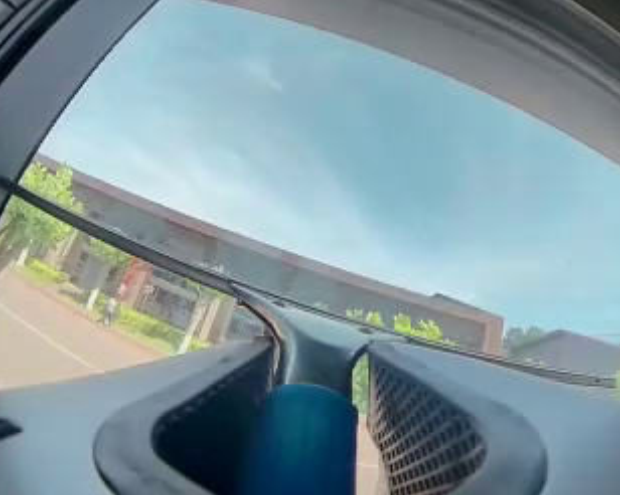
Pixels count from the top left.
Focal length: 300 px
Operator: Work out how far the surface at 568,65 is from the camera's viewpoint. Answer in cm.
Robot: 36.3 cm
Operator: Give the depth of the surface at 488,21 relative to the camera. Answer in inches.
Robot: 14.0 in
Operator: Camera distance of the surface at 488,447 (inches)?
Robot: 2.0 in
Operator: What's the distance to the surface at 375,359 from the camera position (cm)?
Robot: 10.1 cm
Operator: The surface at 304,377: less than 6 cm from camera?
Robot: No
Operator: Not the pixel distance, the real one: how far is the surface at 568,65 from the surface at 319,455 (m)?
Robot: 0.633 m
